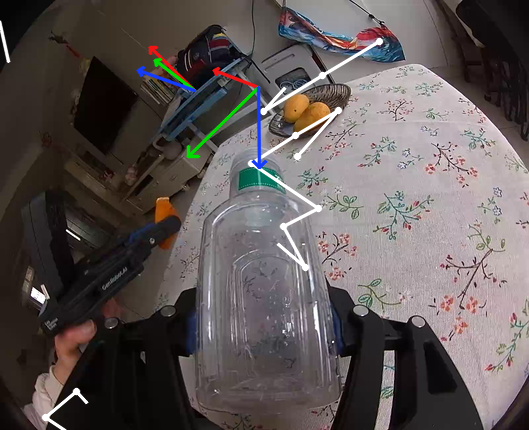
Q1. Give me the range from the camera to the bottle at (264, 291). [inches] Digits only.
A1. 3.1

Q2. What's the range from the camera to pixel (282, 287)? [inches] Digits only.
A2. 3.1

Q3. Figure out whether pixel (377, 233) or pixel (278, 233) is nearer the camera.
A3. pixel (278, 233)

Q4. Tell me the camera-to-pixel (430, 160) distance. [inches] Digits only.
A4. 5.2

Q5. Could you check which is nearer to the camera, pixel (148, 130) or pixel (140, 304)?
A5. pixel (140, 304)

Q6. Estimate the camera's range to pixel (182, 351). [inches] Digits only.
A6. 2.4

